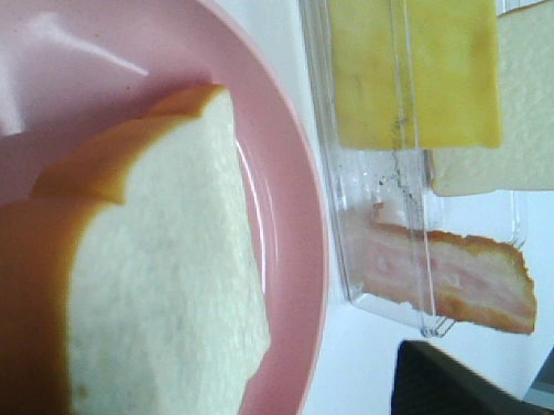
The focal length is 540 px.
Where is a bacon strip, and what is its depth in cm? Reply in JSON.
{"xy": [482, 285], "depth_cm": 23.3}
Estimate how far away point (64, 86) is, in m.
0.17
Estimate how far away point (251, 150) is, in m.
0.21
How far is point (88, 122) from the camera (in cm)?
17.3
